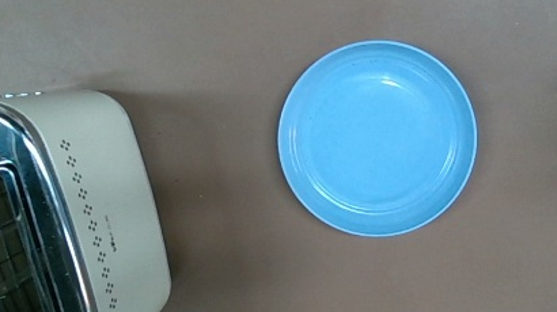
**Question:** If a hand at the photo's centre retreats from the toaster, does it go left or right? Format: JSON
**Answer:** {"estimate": "right"}

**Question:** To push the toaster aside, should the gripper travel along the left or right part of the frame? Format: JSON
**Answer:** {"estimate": "left"}

